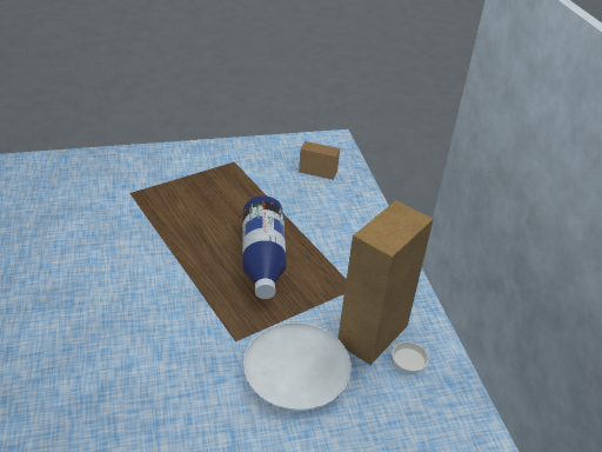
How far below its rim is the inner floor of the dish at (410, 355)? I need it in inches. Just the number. 0.4
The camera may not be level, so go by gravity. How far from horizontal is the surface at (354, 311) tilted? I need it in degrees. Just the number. 90
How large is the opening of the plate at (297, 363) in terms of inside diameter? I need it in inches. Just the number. 5.6
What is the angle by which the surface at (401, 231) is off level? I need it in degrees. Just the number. 0
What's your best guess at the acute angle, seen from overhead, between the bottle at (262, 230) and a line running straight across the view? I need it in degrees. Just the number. 86
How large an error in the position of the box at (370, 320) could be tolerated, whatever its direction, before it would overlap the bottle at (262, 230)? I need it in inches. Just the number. 4.4
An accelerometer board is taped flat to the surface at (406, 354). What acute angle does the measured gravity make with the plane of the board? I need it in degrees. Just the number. 88
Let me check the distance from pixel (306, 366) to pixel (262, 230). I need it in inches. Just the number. 9.1
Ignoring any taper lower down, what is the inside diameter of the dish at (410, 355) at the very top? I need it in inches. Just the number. 1.9
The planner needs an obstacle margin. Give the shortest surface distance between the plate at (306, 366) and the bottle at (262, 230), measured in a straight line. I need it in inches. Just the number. 2.0
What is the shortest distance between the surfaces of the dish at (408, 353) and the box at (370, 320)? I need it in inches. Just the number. 0.5
